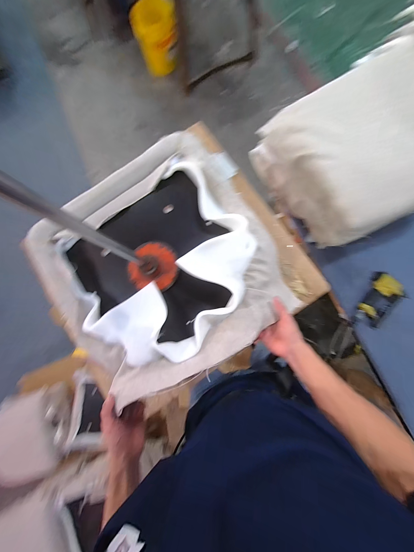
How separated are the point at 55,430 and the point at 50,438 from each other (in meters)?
0.095

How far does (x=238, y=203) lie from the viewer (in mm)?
517

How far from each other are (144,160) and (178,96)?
178.4 cm

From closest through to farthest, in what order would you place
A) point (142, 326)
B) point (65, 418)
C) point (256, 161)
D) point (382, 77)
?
point (142, 326), point (382, 77), point (256, 161), point (65, 418)

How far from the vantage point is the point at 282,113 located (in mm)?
615

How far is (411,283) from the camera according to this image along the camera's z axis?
1.061 meters

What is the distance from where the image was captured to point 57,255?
21.49 inches

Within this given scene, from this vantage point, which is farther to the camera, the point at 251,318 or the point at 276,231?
the point at 276,231

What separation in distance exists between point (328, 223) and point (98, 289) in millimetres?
787

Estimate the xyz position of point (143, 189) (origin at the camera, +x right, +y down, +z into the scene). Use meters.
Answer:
(-0.193, -0.261, 0.595)

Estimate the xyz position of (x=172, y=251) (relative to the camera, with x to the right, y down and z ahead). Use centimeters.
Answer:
(-9.6, -7.0, 54.9)

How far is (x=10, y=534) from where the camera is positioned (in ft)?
3.285

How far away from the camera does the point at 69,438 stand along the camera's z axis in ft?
4.316

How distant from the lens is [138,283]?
21.52 inches

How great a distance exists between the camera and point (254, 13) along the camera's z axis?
1.718m

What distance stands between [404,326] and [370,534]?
50.44 inches

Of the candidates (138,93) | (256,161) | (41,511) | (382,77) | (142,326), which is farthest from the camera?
(138,93)

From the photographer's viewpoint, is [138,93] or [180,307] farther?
[138,93]

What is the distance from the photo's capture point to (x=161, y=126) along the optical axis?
1861 mm

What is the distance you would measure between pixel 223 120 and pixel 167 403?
2452mm

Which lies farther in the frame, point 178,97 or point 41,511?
point 178,97

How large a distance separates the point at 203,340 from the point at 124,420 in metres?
0.219

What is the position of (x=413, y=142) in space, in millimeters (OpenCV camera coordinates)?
(558, -360, 531)
